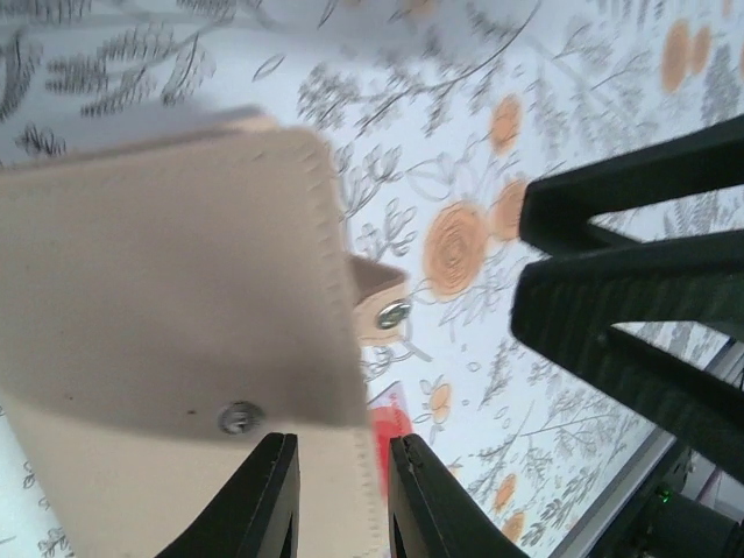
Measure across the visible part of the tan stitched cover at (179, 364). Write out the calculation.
Real span ≈ 8.2 cm
Edges: (1, 399), (372, 327)
Span in pixels = √((372 - 1)² + (399 - 327)²) = 378 px
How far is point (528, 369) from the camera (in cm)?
26.8
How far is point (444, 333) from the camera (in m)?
0.212
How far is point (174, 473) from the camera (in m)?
0.100
